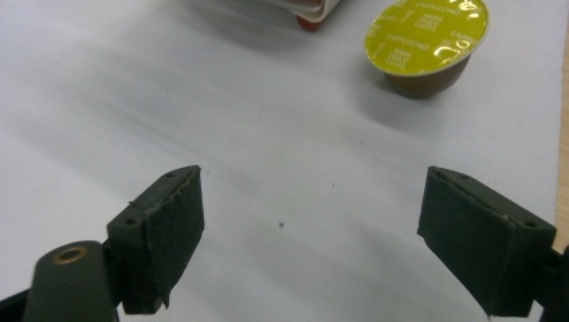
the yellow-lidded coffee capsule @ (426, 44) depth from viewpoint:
14cm
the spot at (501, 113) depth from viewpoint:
16cm
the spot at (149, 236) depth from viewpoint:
6cm
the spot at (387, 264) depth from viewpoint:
12cm
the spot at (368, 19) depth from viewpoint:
20cm
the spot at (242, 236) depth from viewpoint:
13cm
